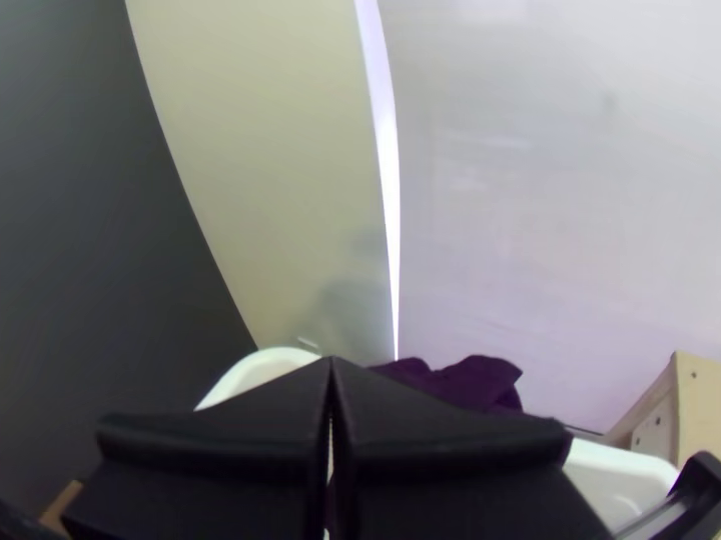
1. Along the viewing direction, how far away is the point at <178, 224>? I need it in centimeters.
76.8 centimeters
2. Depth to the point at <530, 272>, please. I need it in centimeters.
41.5 centimeters
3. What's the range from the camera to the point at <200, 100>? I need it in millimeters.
542 millimeters
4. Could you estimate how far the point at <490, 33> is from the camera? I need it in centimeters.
27.0 centimeters
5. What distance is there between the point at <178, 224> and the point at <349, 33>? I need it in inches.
25.0 inches
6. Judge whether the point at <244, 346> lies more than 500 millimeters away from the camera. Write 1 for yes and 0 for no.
1
